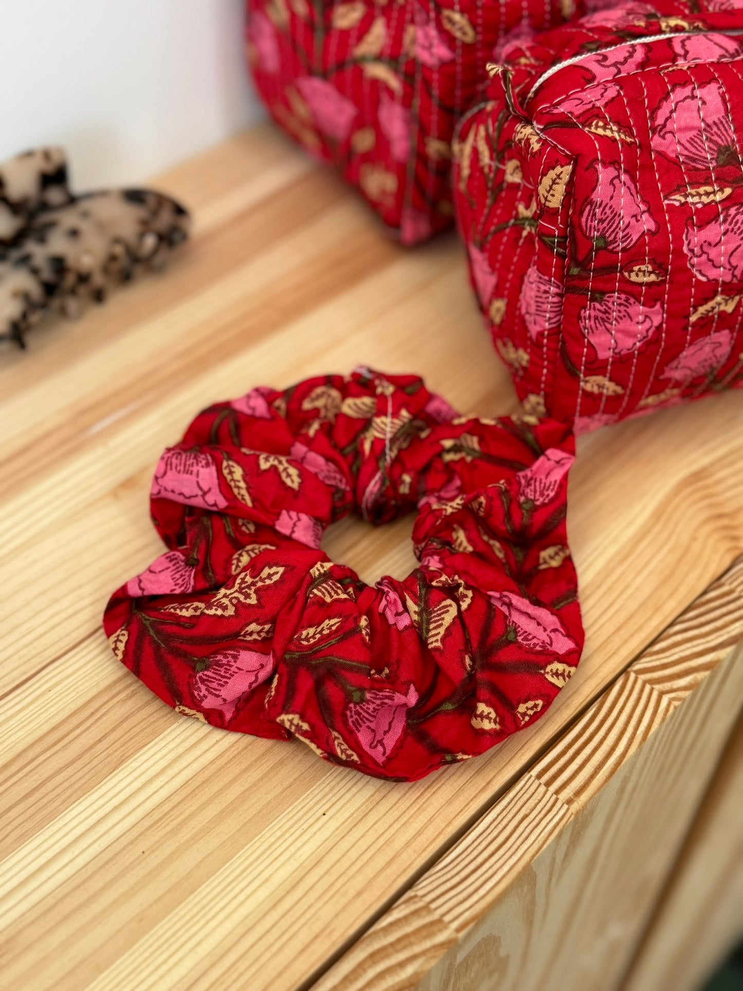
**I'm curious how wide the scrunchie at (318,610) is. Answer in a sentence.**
Edge to edge, the scrunchie at (318,610) spans 11.5 cm.

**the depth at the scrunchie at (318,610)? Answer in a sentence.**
The distance between the lens and the scrunchie at (318,610) is 35.3 cm.

